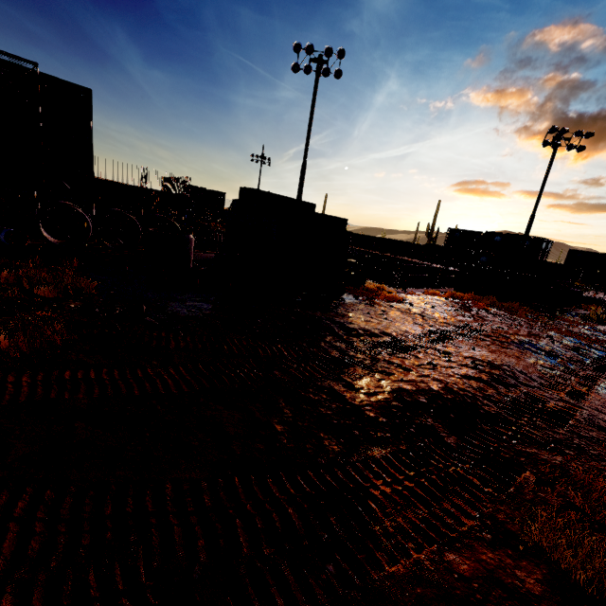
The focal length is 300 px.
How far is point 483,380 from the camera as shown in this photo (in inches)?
218

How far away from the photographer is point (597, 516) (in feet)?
9.82

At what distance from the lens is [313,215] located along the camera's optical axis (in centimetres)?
1223

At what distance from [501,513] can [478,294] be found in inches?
602

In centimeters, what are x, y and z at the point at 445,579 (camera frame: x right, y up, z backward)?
(112, -217, -238)

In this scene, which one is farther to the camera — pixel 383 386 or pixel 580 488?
pixel 383 386

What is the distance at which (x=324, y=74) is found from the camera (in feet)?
54.1

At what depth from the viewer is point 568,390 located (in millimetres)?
5840

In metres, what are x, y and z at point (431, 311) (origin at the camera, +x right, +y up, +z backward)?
(4.86, -0.30, -11.47)

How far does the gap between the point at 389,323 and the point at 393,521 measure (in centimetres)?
628

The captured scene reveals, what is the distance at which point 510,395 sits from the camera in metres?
5.21

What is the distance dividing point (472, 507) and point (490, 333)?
754 centimetres

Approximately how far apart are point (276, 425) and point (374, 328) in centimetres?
464

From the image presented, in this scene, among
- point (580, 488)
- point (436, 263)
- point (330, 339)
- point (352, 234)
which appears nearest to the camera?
point (580, 488)

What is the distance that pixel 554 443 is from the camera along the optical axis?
4.10 m

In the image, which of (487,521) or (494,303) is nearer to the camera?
(487,521)

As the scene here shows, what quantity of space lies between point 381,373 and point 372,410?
4.63ft

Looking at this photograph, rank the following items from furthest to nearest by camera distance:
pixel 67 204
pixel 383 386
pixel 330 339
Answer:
pixel 67 204 > pixel 330 339 > pixel 383 386

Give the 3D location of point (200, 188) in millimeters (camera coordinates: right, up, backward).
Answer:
(-14993, 16651, -44219)

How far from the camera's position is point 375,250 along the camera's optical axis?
47438 mm

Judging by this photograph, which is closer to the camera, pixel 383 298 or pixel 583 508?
pixel 583 508

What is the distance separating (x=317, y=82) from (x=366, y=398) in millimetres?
18663

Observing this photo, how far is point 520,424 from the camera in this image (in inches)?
174
